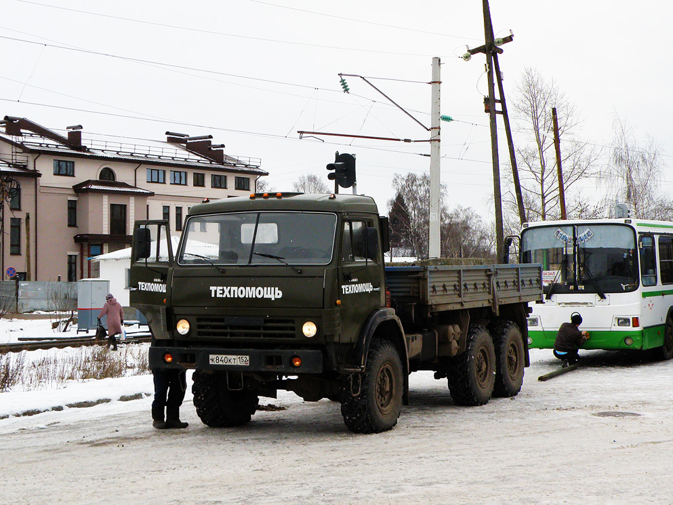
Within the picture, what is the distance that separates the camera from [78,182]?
6422 cm

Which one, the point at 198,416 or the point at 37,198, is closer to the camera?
the point at 198,416

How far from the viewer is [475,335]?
473 inches

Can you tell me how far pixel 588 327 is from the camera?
662 inches

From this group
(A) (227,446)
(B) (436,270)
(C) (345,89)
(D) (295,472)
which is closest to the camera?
(D) (295,472)

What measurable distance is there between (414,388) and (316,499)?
26.0 feet

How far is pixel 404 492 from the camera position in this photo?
6611 millimetres

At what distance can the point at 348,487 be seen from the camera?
6.81 m

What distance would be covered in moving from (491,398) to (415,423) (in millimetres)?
2814

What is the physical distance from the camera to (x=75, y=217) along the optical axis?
64035 millimetres

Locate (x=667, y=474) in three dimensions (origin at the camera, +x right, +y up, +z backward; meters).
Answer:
(2.72, -1.83, -7.17)

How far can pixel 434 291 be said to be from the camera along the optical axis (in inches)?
421

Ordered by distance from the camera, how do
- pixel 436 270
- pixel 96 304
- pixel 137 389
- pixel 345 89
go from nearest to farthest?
pixel 436 270
pixel 137 389
pixel 345 89
pixel 96 304

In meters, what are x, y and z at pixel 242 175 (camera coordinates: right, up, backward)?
(-8.12, 6.66, -75.35)

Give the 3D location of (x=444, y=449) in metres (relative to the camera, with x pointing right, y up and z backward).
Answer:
(1.05, -1.92, -8.52)

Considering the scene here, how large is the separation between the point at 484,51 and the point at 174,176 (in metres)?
48.0

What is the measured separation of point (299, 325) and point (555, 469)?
282cm

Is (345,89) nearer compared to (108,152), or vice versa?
(345,89)

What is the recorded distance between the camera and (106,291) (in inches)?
1195

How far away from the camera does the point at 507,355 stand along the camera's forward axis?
42.5 ft

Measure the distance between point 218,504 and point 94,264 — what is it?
195 feet

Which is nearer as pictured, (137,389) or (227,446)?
(227,446)

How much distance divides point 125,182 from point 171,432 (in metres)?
59.6
